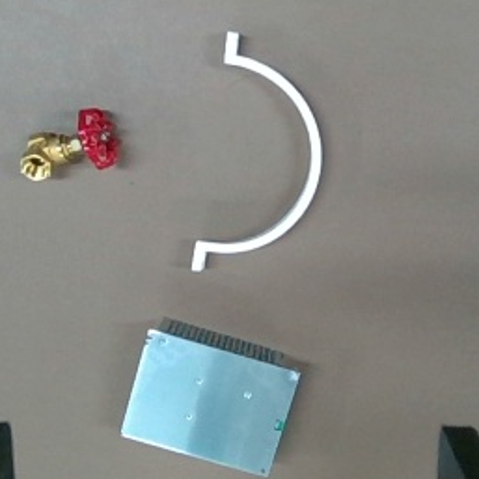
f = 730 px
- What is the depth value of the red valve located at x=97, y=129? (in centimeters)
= 57.2
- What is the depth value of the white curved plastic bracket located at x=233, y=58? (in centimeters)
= 58.2
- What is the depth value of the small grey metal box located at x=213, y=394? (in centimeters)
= 60.1
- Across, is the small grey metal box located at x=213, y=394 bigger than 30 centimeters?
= No.
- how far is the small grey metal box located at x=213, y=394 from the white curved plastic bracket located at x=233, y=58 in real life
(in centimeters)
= 27.7
